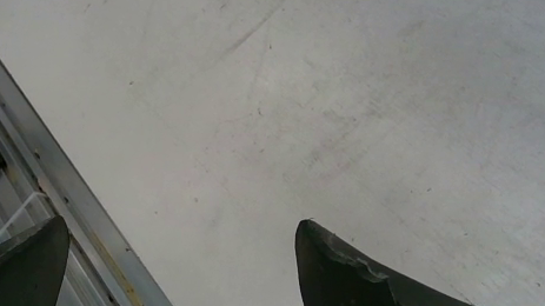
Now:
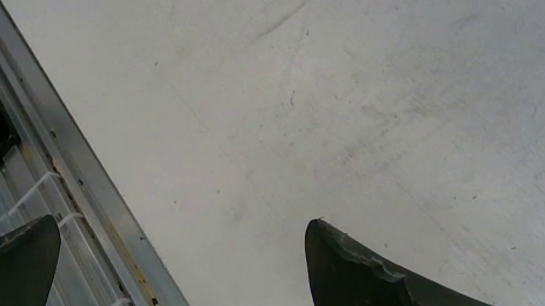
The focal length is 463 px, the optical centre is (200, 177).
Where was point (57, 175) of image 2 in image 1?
[42, 195]
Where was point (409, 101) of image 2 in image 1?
[365, 105]
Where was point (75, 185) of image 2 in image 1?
[61, 203]
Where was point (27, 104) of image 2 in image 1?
[10, 128]
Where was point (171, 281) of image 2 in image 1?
[157, 288]
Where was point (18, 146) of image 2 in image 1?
[3, 169]
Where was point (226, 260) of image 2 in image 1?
[207, 264]
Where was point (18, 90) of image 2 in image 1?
[0, 115]
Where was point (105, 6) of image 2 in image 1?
[80, 30]
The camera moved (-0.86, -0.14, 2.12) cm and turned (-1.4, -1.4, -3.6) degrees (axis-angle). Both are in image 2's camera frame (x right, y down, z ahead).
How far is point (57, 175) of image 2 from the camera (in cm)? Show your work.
In image 1: (42, 195)
Lens distortion: small
Corrected for the turn = (42, 195) rotated by (1.4, 1.4, 3.6) degrees = (54, 174)
Disparity in x = 54 - 57 = -3 px, too small to triangulate
Estimated depth ≈ 44.5 cm
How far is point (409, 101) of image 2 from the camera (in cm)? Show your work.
In image 1: (365, 105)
Lens distortion: small
Corrected for the turn = (365, 105) rotated by (1.4, 1.4, 3.6) degrees = (383, 104)
Disparity in x = 383 - 409 = -26 px
Pixels from centre = 383 - 200 = 183 px
Depth = (focal length · move right - pixels from centre · move ahead) / disparity = (463 · (-0.86) - 183 · 2.12) / (-26) = (-398.18 - 387.96) / (-26) = -786.14 / (-26) = 30.2 cm
